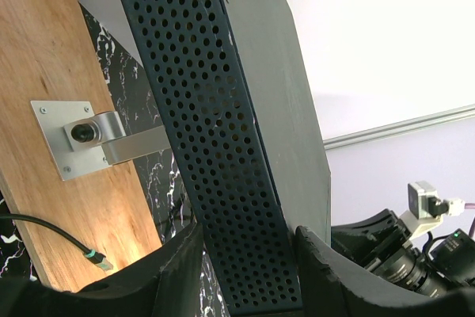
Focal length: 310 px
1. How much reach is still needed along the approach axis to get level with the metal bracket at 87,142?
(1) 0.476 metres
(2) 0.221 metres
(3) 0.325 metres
2
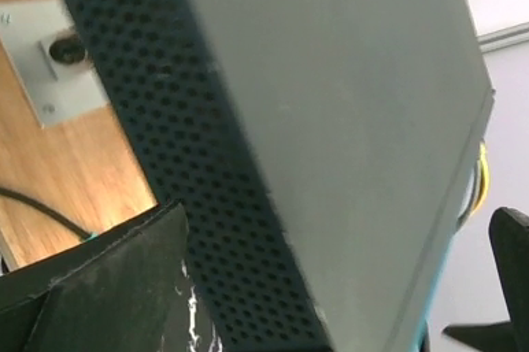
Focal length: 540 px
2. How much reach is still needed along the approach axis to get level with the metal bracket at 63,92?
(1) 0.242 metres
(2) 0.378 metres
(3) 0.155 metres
1
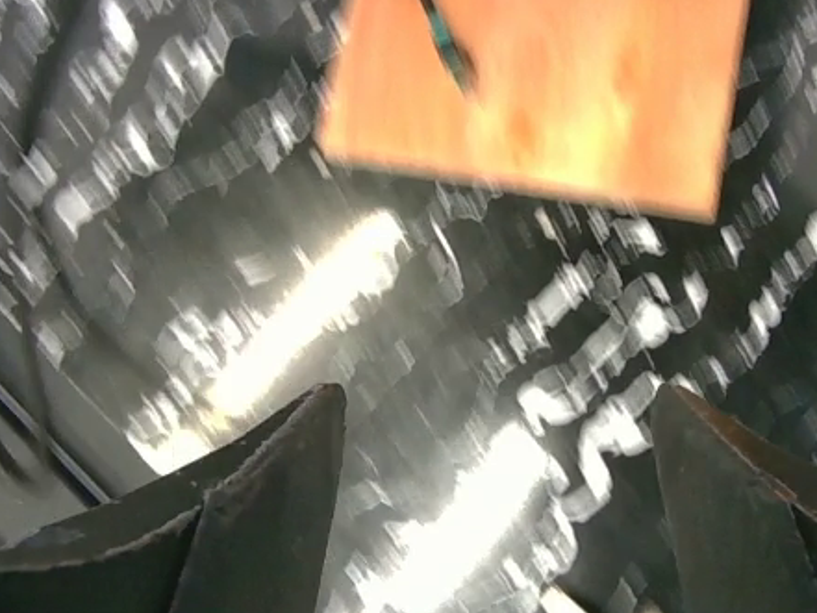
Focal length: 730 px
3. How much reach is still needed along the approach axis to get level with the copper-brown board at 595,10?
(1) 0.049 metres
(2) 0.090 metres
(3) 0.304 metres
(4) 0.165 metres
3
